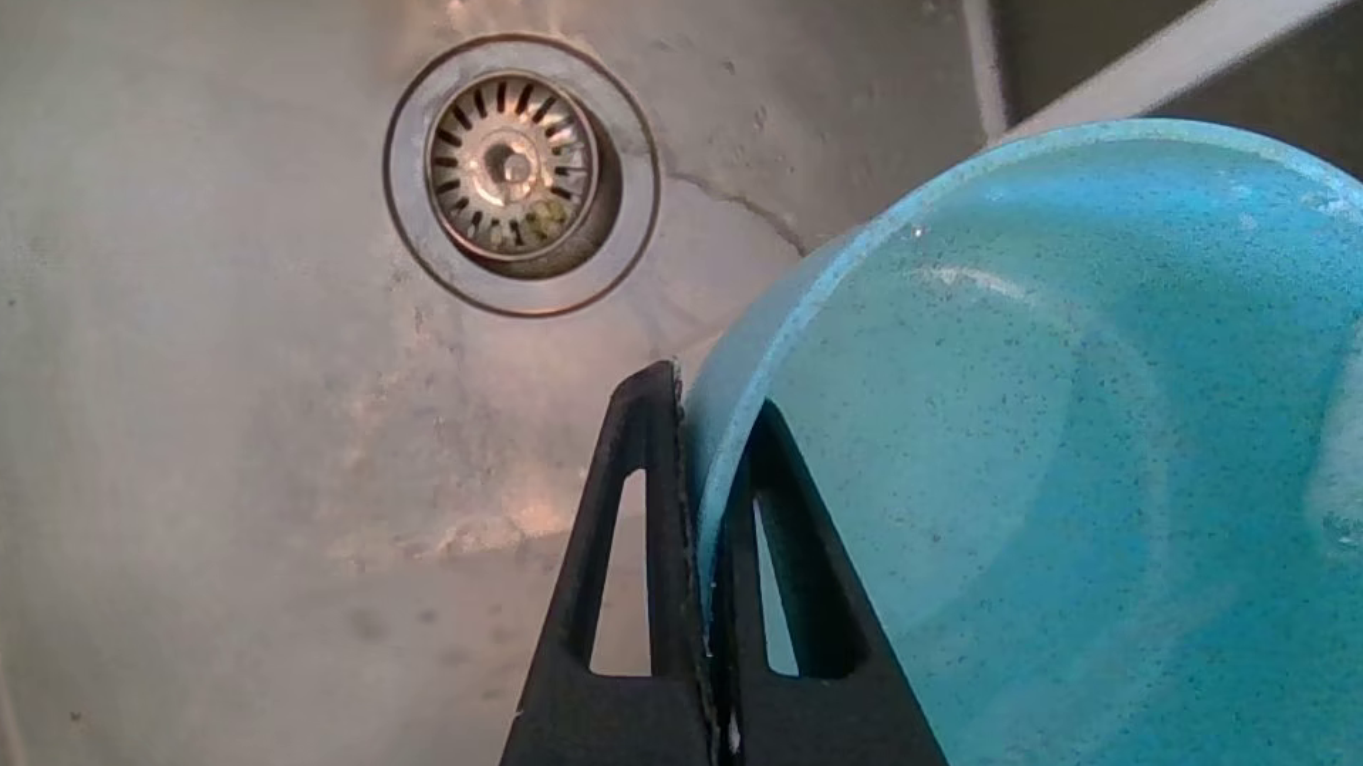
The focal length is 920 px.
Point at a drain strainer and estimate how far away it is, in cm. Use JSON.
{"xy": [519, 148], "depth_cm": 39.0}
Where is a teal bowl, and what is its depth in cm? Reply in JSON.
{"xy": [1126, 373], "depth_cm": 18.0}
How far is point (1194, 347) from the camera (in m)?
0.171
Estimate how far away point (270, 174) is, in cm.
36.1
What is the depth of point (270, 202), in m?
0.362
